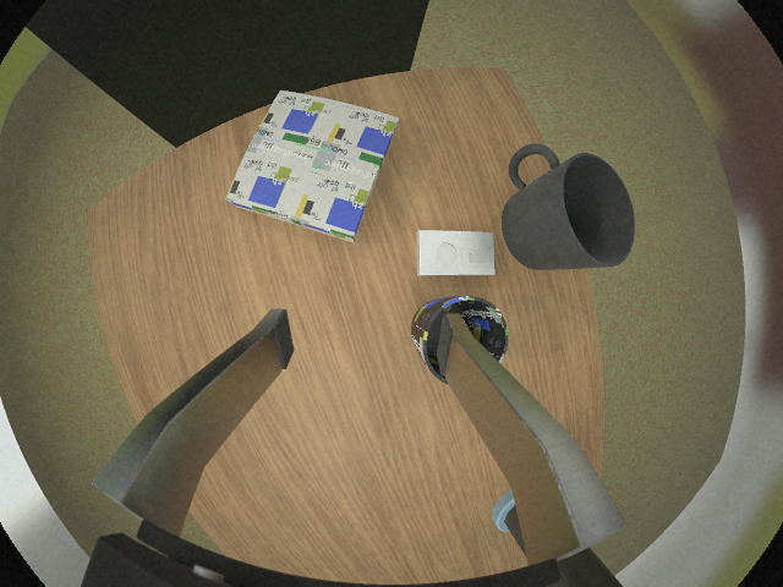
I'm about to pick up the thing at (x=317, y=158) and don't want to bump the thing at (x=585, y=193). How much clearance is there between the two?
117mm
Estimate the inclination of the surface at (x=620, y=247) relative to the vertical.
1°
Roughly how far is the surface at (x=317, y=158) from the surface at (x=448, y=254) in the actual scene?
156mm
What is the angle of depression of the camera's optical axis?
84°
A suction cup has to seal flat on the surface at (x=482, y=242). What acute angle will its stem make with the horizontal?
90°
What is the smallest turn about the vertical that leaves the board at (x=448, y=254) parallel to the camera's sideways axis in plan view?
1°
